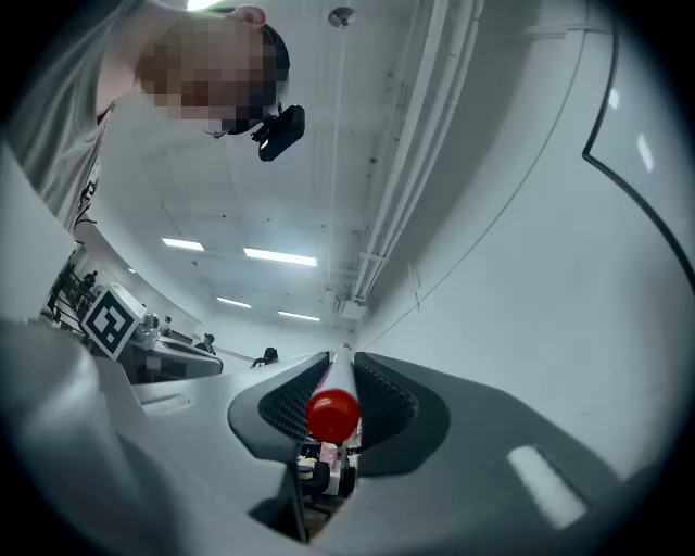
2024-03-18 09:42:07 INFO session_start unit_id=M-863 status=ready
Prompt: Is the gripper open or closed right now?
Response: The gripper is closed around an object.

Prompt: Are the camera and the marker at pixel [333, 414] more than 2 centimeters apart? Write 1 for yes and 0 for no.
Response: 1

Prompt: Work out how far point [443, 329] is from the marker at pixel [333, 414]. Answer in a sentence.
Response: Point [443, 329] and the marker at pixel [333, 414] are 143 centimeters apart.

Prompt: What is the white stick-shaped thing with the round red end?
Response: It looks like a white marker with a red end.

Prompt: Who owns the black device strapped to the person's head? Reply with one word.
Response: Unknown

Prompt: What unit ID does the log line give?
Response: M-863

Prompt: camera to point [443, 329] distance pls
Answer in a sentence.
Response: The distance between the camera and point [443, 329] comes out to 118 centimeters.

